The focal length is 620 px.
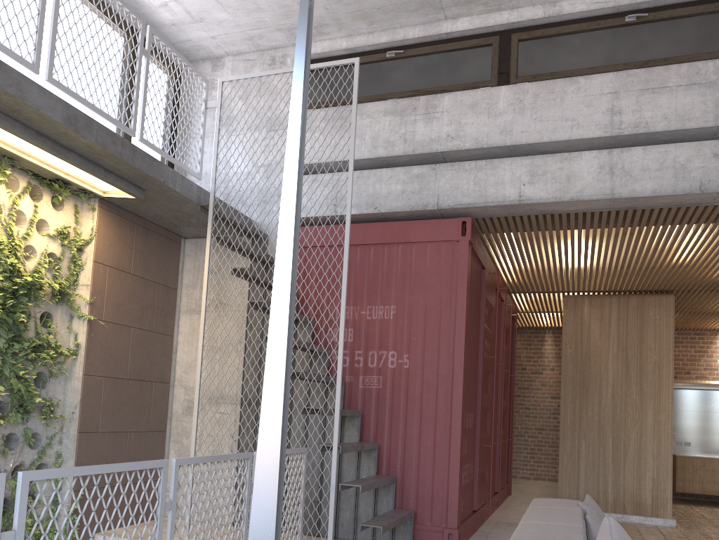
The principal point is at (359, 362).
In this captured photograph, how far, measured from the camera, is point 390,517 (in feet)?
17.0

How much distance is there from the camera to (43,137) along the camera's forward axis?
424cm

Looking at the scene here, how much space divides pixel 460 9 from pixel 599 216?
7.83 feet

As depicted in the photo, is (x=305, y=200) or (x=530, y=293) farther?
(x=530, y=293)

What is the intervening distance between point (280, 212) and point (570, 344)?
7.79 meters

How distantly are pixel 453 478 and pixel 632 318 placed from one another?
4685mm

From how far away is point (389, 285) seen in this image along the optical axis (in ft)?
19.7

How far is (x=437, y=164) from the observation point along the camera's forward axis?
5.85 m

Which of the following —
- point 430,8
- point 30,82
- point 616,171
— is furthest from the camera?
point 430,8

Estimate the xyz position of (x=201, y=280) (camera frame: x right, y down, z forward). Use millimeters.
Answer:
(-1698, -878, 6604)

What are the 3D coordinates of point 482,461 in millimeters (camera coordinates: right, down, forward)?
(1360, 1094, 6836)

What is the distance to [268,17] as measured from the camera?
19.9ft

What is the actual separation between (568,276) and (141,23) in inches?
229

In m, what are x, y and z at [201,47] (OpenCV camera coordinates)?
(-1.70, -3.39, 6.63)

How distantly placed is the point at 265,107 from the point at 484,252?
282 cm

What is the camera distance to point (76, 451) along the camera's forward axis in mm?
5311

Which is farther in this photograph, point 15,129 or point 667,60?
point 667,60

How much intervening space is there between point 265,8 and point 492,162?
2.66 metres

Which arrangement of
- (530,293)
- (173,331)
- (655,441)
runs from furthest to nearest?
(530,293), (655,441), (173,331)

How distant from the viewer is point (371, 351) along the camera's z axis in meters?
6.01

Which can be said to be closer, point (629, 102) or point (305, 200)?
point (629, 102)

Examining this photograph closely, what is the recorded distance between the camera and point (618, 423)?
8701 mm

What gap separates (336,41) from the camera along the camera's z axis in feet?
20.8
